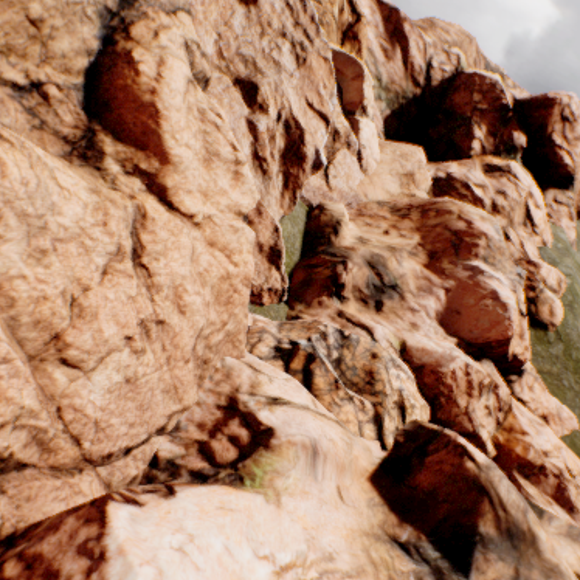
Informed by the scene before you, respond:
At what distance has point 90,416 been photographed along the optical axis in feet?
23.0

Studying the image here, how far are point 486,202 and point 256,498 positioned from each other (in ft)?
56.8

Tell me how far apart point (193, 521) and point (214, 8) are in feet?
37.6

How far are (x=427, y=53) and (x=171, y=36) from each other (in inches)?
849

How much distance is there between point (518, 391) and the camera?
1475 centimetres

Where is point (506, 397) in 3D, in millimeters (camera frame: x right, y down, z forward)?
(6145, 3079, 13360)

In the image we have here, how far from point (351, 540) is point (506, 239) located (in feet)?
52.7

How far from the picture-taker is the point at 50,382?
6.77 m

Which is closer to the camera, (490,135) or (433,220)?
(433,220)

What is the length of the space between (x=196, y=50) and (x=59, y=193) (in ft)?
13.1

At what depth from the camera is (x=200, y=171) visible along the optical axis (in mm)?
8930

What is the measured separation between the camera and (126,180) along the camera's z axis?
324 inches

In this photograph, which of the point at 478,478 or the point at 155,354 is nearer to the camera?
the point at 155,354

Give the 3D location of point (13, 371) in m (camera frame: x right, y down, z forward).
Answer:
(-3.33, 1.03, 6.23)

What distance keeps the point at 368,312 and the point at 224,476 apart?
7134 mm

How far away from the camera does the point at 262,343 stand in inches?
413

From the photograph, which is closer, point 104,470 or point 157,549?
point 157,549

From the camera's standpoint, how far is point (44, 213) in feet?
22.4

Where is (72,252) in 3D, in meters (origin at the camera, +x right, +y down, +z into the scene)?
(-2.93, -0.47, 7.10)

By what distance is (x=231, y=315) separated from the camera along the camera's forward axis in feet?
30.3

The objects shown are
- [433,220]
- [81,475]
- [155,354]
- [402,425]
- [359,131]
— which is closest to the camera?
[81,475]

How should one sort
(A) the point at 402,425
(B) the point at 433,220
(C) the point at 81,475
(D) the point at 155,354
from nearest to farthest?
1. (C) the point at 81,475
2. (D) the point at 155,354
3. (A) the point at 402,425
4. (B) the point at 433,220

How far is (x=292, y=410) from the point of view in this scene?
850 centimetres
